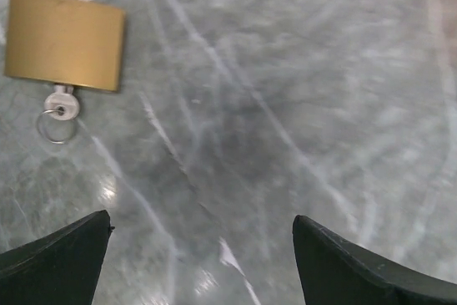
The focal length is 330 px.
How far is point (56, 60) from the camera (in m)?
0.194
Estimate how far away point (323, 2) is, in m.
0.227
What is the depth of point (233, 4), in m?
0.220
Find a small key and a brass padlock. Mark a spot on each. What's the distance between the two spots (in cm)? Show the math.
Small key: pixel (61, 100), depth ≈ 20.6 cm
Brass padlock: pixel (62, 39), depth ≈ 19.3 cm
Offset in the image plane ≈ 3.4 cm
Depth offset = 20.6 − 19.3 = 1.3 cm
Distance = √(offset in the image plane² + depth offset²) = √(3.4² + 1.3²) = 3.6 cm
